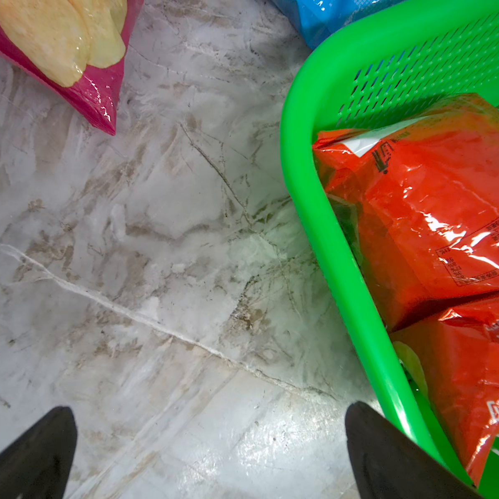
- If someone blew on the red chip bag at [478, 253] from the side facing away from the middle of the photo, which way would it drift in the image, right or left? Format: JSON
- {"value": "left"}
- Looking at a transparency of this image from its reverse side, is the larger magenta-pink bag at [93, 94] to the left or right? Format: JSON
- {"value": "right"}
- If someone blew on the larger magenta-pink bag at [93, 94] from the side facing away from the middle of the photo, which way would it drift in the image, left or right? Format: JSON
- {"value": "right"}
